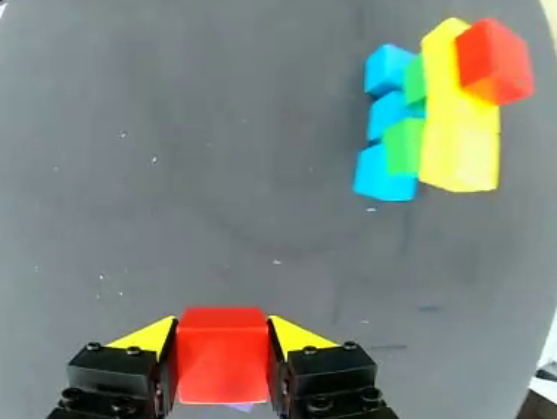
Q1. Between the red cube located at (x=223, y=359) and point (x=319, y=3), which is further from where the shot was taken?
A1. It's point (x=319, y=3).

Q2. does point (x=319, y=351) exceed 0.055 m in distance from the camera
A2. yes

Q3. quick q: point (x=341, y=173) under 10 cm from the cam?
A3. no

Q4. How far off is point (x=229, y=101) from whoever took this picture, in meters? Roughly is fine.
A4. About 0.20 m from the camera.

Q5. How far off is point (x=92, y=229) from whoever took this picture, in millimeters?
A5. It's roughly 185 mm from the lens.

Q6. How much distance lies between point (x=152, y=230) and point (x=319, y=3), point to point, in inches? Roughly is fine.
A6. Estimated: 8 in.

